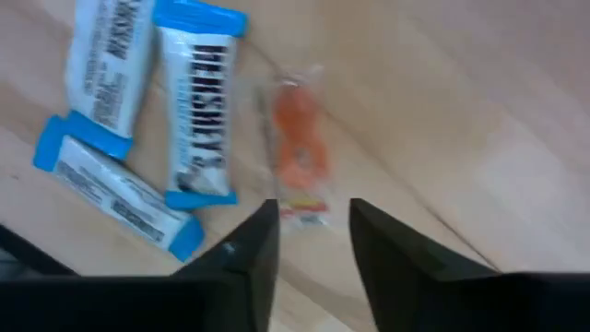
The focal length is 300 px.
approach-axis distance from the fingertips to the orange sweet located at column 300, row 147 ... 0.032 meters.
